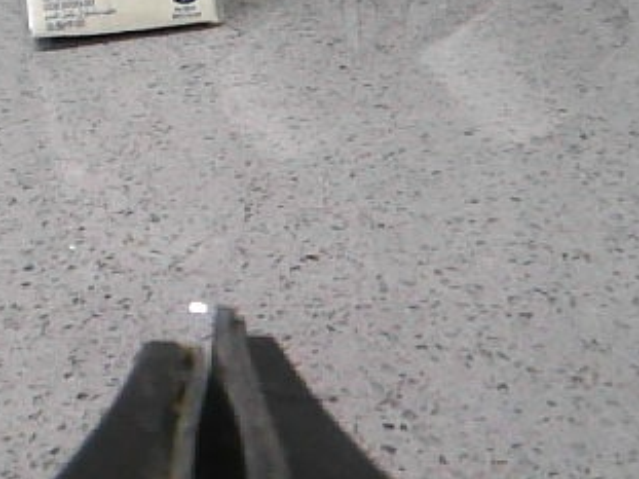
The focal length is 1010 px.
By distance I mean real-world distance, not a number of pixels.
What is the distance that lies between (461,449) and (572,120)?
0.153m

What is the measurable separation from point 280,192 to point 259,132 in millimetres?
39

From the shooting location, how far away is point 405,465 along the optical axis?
20.1 centimetres

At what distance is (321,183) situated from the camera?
292 mm

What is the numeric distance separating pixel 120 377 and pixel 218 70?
168 mm

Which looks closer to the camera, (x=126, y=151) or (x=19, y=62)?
(x=126, y=151)

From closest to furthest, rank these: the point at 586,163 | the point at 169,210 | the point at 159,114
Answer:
the point at 169,210
the point at 586,163
the point at 159,114

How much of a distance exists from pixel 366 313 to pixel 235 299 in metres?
0.032

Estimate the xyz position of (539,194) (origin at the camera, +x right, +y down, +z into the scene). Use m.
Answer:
(0.060, -0.013, 0.288)

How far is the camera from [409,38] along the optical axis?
1.267ft

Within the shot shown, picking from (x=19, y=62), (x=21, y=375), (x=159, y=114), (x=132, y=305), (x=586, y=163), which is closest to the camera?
(x=21, y=375)

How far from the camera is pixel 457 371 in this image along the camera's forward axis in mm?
224

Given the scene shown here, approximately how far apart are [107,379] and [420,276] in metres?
0.081

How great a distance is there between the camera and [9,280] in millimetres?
251

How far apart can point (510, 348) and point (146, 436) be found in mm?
154

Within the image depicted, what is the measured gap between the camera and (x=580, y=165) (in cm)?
30.1

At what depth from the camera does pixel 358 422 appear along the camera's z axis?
8.29 inches

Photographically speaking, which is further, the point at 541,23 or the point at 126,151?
the point at 541,23

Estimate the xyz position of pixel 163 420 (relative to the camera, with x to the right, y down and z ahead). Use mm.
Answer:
(-14, 16, 91)

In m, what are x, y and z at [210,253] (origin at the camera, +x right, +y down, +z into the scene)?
(-0.028, 0.004, 0.261)

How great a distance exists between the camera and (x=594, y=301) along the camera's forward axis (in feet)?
0.808

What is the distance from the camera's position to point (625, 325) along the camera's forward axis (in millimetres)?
239

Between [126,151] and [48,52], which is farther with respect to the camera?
[48,52]
